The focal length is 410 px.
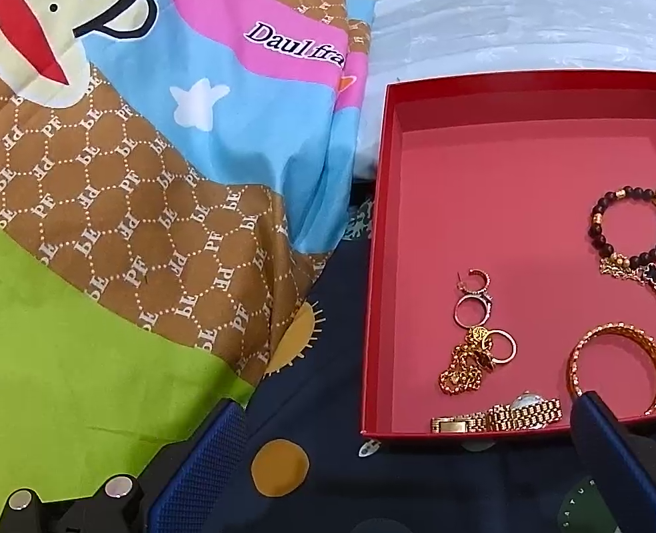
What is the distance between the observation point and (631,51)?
13.85 inches

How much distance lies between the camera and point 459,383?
0.204 m

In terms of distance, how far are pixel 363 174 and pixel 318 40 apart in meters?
0.193

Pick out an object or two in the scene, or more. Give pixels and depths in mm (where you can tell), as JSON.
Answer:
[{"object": "chain", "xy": [478, 339]}, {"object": "dark blue planet-print cloth", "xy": [392, 520], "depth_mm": 172}, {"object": "gold bangle", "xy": [621, 359]}, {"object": "dark bead bracelet", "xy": [632, 233]}, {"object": "gold watch", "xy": [498, 415], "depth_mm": 178}, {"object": "cartoon monkey blanket", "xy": [71, 112], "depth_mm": 241}]

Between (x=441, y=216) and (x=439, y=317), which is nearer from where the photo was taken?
(x=439, y=317)

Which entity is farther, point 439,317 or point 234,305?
point 234,305

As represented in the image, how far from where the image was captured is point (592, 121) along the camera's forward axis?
10.24 inches

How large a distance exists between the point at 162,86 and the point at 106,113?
0.243 feet

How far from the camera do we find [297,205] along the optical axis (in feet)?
1.001

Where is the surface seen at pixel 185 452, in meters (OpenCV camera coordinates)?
(-0.033, 0.040, 0.081)

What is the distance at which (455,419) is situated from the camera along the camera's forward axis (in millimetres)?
194

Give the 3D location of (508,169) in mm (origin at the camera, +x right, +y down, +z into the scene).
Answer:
(125, -70, 265)

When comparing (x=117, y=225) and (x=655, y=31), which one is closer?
(x=117, y=225)

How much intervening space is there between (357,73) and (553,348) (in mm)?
332

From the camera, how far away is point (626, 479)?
0.196 feet

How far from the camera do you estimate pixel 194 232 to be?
0.286 metres

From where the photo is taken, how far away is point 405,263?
255 millimetres

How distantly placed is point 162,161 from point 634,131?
1.194 ft
